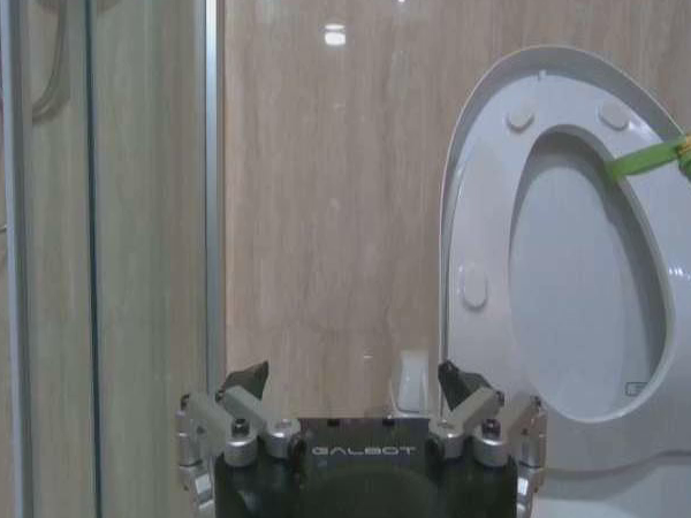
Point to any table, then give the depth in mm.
No table visible
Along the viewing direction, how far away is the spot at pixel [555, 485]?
535 mm
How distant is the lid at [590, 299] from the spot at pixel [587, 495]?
209 mm
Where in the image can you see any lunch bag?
Not in the image
